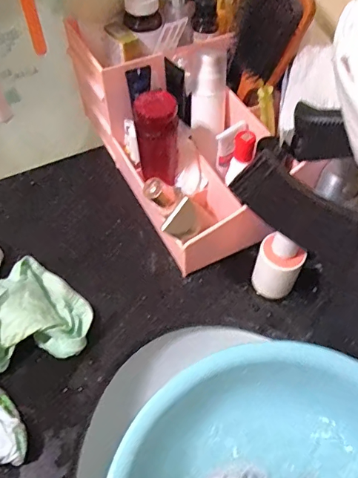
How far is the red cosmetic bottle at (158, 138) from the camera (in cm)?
52.8
